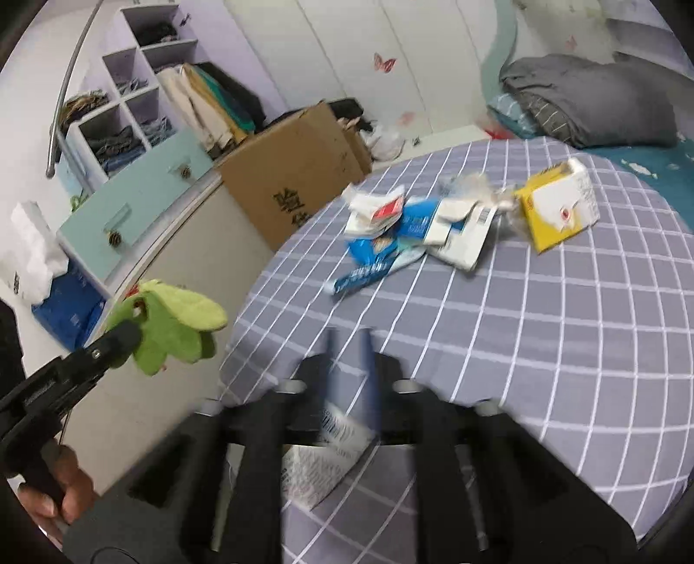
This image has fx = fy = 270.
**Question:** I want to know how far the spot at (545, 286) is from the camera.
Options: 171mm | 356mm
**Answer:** 171mm

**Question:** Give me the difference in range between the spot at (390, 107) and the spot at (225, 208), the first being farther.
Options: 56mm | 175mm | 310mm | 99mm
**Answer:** 310mm

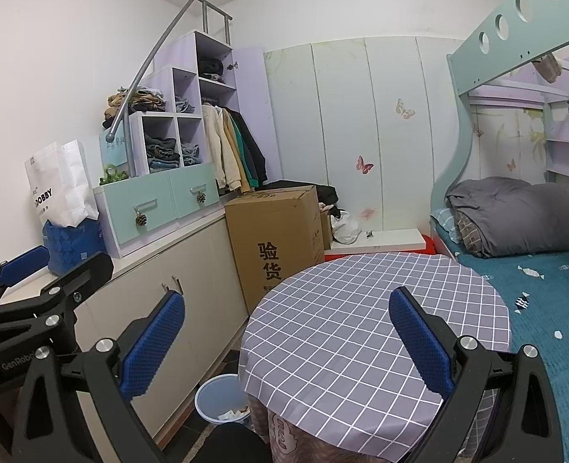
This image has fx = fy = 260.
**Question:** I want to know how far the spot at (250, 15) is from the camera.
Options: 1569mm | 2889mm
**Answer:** 1569mm

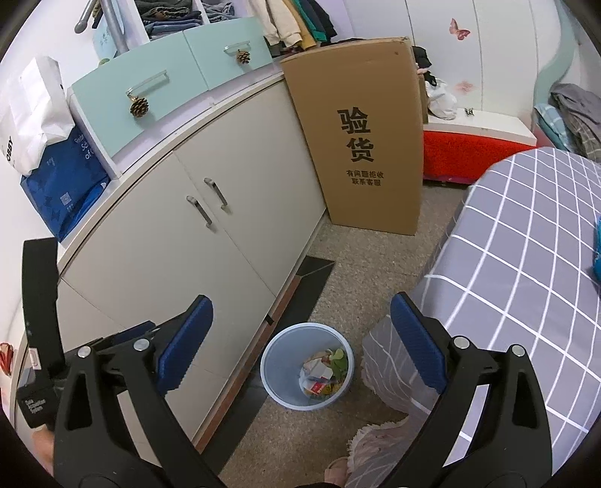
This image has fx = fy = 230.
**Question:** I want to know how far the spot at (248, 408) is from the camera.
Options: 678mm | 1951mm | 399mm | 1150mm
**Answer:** 678mm

